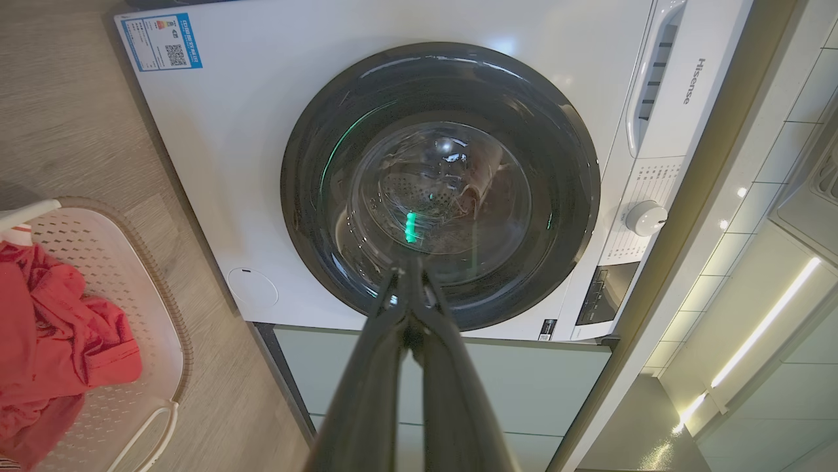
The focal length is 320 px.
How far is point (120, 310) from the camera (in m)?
0.383
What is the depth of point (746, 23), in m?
0.338
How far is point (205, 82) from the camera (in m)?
0.447
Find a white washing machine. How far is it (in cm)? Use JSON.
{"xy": [461, 133], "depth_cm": 44.8}
